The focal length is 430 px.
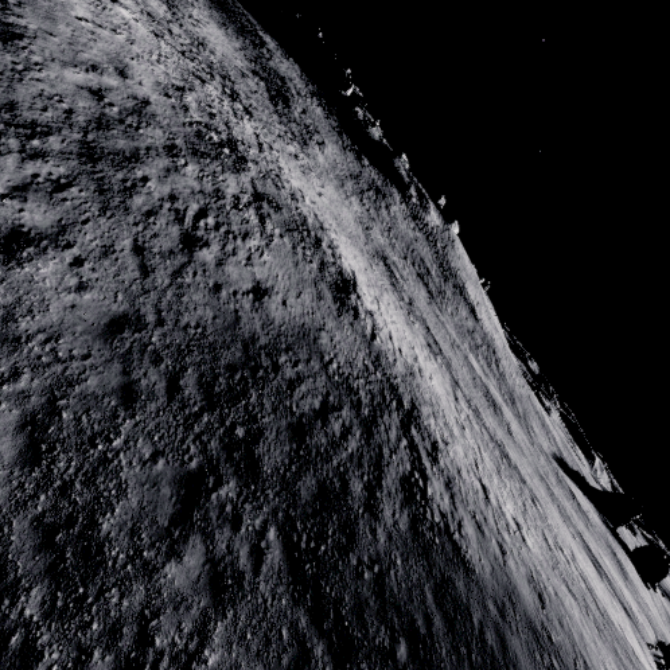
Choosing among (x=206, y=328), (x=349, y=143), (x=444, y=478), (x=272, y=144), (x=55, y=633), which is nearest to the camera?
(x=55, y=633)

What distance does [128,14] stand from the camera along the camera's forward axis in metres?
21.4

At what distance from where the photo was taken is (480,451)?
27280mm

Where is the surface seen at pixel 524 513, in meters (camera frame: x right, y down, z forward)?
(11.11, 10.53, 26.39)

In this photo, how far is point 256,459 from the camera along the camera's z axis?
10.7 m

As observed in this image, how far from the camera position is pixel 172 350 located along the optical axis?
10.6m

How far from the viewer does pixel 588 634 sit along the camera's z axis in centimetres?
2102

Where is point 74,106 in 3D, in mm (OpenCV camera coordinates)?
(-8162, -7145, 12895)

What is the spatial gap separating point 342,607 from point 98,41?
845 inches

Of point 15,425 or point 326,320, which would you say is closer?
point 15,425

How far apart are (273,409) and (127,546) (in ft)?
18.3

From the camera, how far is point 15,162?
9900 mm

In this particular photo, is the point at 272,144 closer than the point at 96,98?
No

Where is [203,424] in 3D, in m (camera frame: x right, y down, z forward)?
(-3.11, 2.11, 10.03)

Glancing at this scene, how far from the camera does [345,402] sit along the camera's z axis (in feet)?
51.3

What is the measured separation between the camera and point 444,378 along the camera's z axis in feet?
110

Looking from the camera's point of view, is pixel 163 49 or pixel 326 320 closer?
pixel 326 320

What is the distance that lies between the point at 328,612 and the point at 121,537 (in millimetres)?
5031

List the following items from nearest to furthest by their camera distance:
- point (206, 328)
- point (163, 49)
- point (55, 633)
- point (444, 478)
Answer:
point (55, 633)
point (206, 328)
point (444, 478)
point (163, 49)

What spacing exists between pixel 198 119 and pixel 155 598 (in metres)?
20.8

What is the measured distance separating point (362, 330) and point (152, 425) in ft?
46.6

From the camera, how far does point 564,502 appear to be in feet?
167

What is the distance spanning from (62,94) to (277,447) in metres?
12.6
